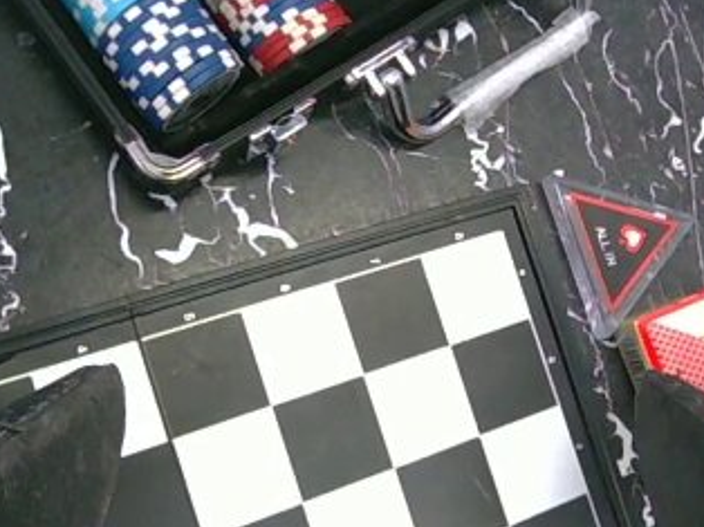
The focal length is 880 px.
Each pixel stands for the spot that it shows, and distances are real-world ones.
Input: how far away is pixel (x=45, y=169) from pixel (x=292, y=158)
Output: 9 centimeters
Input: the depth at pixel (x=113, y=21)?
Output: 30 centimeters
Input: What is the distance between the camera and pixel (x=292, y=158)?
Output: 35 centimeters
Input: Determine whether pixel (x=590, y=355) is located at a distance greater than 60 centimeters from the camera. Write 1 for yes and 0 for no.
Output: 0
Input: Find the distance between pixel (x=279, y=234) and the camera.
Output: 34 centimeters
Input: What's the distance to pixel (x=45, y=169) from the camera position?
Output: 33 centimeters
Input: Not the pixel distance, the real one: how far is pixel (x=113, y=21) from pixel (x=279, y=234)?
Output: 10 centimeters
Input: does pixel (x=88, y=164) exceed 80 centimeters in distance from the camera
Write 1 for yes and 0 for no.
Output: 0
